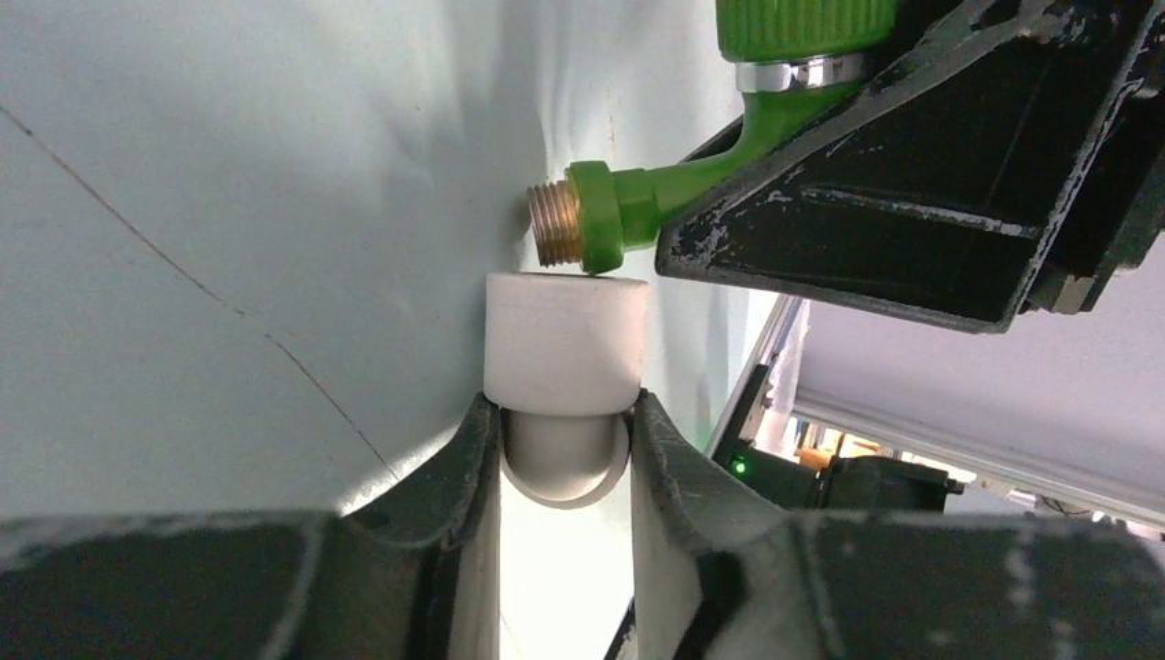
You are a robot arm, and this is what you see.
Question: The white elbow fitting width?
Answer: 3 centimeters.

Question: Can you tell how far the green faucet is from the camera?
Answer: 12 centimeters.

